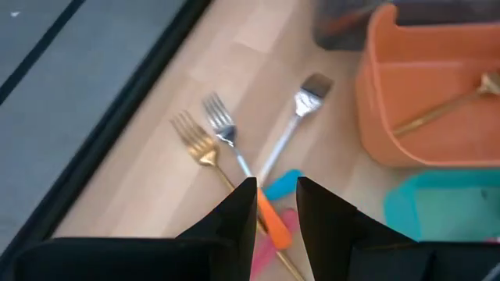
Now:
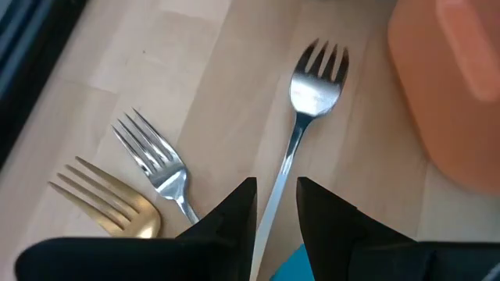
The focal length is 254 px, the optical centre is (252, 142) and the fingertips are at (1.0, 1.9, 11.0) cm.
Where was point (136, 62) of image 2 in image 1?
[216, 67]
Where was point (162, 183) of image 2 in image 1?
[220, 132]
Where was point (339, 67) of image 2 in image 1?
[324, 89]
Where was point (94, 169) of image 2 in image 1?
[189, 118]
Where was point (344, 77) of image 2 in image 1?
[326, 95]
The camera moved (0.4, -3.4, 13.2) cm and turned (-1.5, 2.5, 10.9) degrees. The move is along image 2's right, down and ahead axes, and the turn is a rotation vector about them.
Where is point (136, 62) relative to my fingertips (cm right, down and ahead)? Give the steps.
Same point in image 1: (216, 67)
Lens distortion: small
Corrected for the turn = (216, 67) rotated by (1.5, -2.5, -10.9) degrees = (190, 68)
Shift in x = 190 - 136 = 54 px
Pixels from centre = 190 - 252 = -62 px
Depth = (focal length * move right - pixels from centre * move ahead) / shift = (254 * 0.4 - (-62) * 13.2) / 54 = (101.6 - (-818.4)) / 54 = 920 / 54 = 17.0 cm
Right of the camera: about -7.8 cm
Down from the camera: about -5.5 cm
From the fingertips = (right, down, depth) - fingertips = (-7.8, -5.5, 17.0) - (1.0, 1.9, 11.0) = (-8.8, -7.4, 6.0) cm
Between the fingers? no
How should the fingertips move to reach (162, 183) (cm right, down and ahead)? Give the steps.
Same point in image 1: (220, 132)
Lens distortion: small
Corrected for the turn = (220, 132) rotated by (1.5, -2.5, -10.9) degrees = (207, 133)
Shift in y = 133 - 183 = -50 px
Pixels from centre = 133 - 142 = -9 px
Depth = (focal length * move down - pixels from centre * move ahead) / shift = (254 * (-3.4) - (-9) * 13.2) / (-50) = (-863.6 - (-118.8)) / (-50) = -744.8 / (-50) = 14.9 cm
Right of the camera = (x - centre x) * depth / focal length = (162 - 252) * 14.9 / 254 = -5.3 cm
Down from the camera = (y - centre y) * depth / focal length = (183 - 142) * 14.9 / 254 = 2.4 cm
From the fingertips = (right, down, depth) - fingertips = (-5.3, 2.4, 14.9) - (1.0, 1.9, 11.0) = (-6.3, 0.5, 3.9) cm
Between the fingers? no
